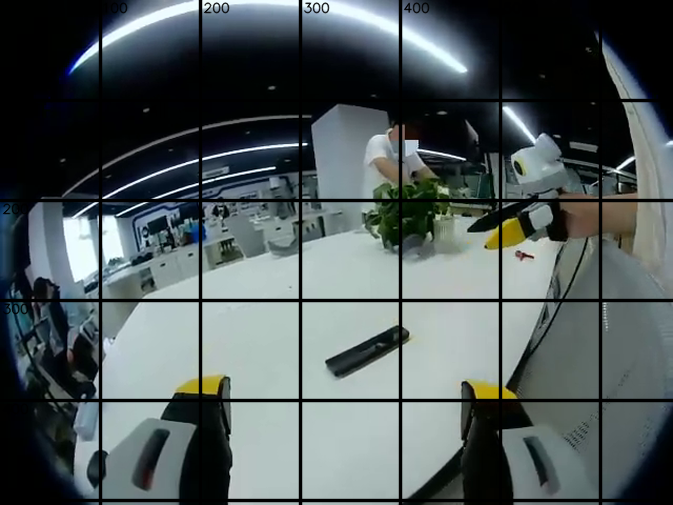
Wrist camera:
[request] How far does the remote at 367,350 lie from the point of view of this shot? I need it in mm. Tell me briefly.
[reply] It's roughly 339 mm from the lens.
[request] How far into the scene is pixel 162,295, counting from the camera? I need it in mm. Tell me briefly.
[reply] I'd say 753 mm.
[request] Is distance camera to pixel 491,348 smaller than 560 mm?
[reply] Yes
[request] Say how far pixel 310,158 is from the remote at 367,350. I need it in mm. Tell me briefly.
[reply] roughly 5083 mm
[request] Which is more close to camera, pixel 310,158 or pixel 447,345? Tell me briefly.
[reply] Should be pixel 447,345.
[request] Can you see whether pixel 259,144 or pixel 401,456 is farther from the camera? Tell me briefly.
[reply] Pixel 259,144 is further away.
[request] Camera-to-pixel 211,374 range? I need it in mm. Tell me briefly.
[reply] About 317 mm from the camera.
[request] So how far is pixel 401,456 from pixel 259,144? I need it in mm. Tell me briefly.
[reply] Estimated: 4777 mm.
